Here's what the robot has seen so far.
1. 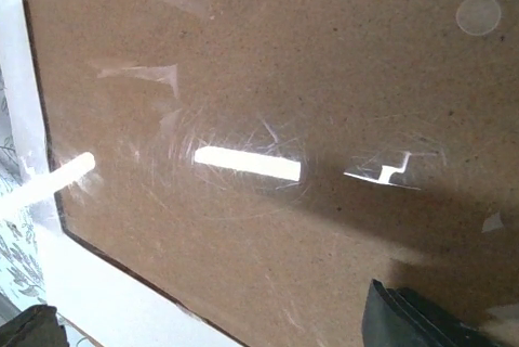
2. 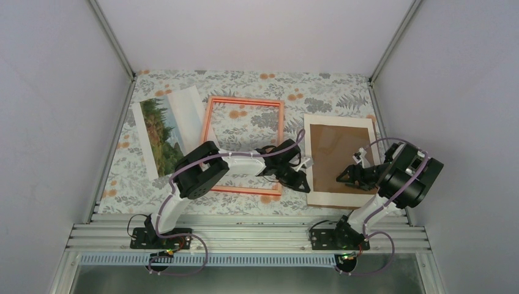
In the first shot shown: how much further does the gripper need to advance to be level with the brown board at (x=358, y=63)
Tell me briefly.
About 0.3 inches, forward only.

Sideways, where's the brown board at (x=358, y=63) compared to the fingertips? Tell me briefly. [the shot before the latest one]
Looks like 0.9 inches right.

